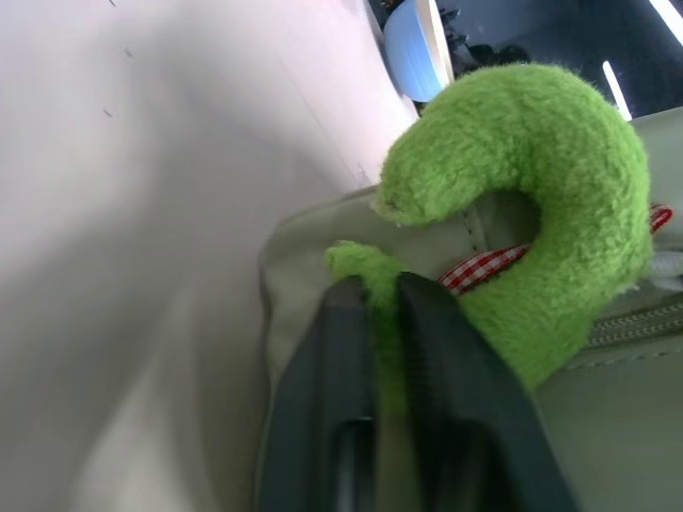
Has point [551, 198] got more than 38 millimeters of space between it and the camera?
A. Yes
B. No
A
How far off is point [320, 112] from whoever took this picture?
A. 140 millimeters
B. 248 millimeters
B
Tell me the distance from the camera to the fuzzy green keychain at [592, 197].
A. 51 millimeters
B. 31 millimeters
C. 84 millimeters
C
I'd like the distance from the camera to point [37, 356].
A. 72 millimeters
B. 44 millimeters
A
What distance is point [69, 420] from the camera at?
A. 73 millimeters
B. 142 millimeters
A
